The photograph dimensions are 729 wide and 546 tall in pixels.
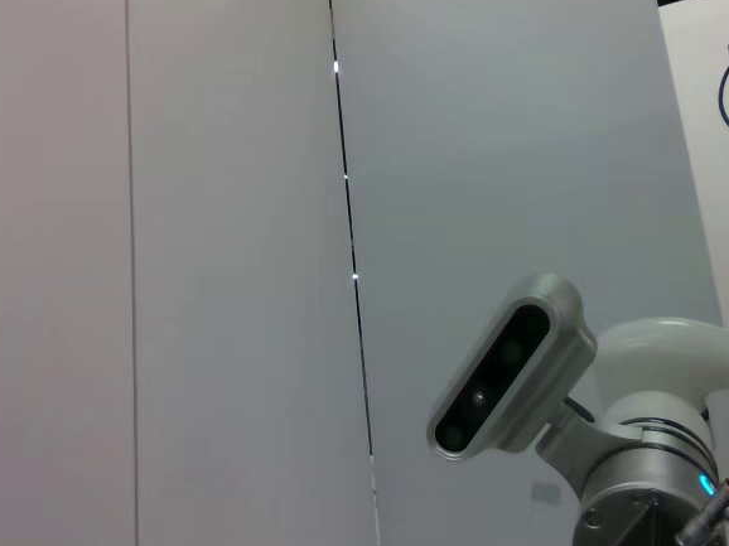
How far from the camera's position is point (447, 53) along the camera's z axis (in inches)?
37.88

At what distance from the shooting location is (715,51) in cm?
209.0

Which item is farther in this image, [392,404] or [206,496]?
[392,404]

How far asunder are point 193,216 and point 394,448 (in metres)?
0.39

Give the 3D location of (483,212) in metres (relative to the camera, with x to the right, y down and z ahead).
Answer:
(0.142, -0.072, 0.915)

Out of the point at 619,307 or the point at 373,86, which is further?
the point at 373,86

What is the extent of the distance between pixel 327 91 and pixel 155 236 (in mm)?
479

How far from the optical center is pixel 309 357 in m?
0.87

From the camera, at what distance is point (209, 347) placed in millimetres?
695

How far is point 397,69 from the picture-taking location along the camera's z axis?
99.2 cm

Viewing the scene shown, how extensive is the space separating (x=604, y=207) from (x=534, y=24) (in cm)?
23.8

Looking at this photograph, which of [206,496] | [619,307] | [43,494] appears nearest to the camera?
[43,494]

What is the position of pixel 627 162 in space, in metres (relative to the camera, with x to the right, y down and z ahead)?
(0.286, -0.121, 0.847)

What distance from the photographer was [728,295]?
2030mm

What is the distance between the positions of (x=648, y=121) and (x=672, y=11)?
1.53 m

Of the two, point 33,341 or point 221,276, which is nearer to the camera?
point 33,341

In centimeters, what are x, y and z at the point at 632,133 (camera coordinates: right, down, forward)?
(29.2, -15.3, 84.8)

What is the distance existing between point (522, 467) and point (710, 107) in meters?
1.57

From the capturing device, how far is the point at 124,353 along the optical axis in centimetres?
59.0

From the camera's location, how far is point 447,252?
0.93 meters

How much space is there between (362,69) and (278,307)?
371 millimetres

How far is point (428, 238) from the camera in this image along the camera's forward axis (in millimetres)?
944

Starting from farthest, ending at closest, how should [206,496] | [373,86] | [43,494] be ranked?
[373,86]
[206,496]
[43,494]
